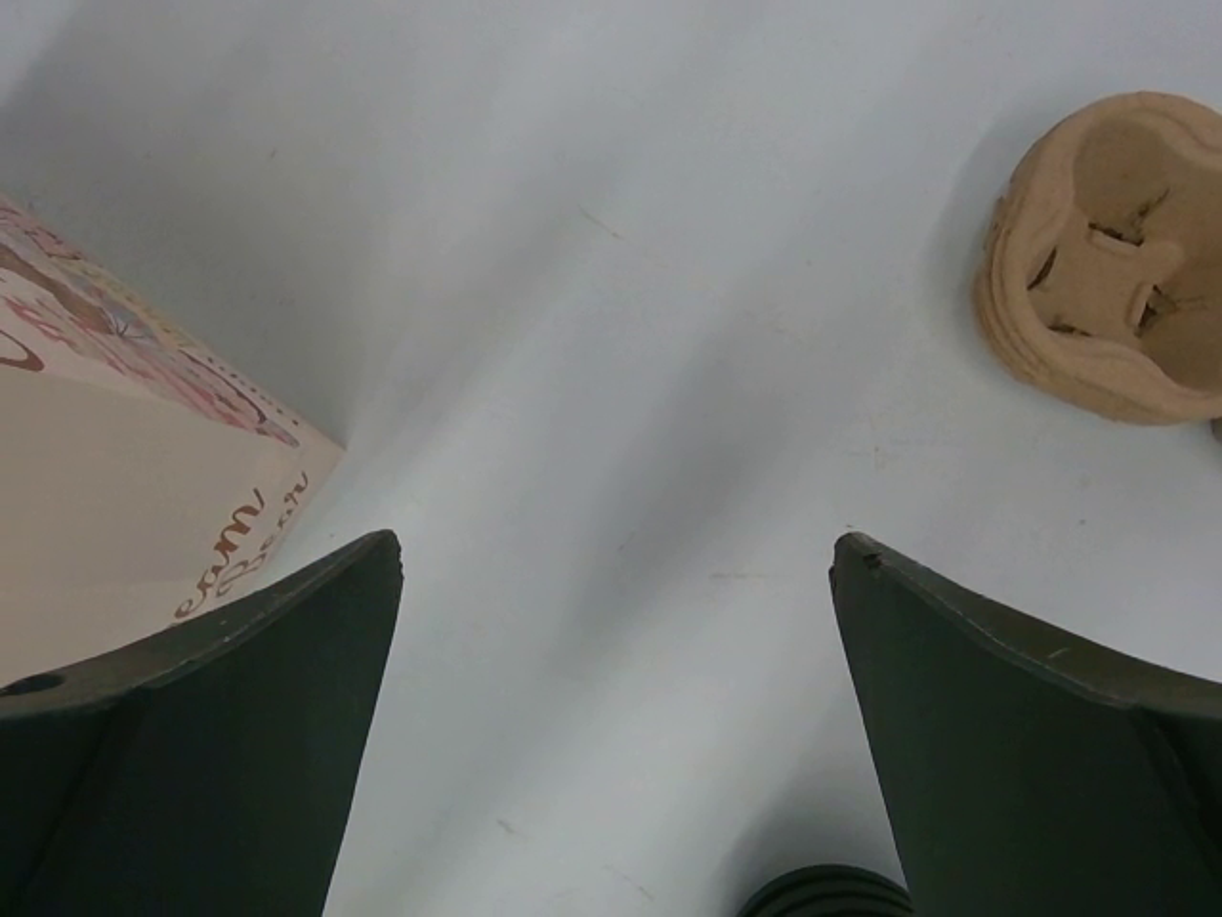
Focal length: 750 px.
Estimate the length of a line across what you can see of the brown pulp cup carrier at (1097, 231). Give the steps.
Physical size ≈ 10.6 cm
Opposite edges: (1097, 104), (1097, 411)
Size in pixels = 411 - 104 = 307 px
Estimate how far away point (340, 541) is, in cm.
31.1
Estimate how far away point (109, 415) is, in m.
0.166
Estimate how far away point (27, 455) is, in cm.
14.9
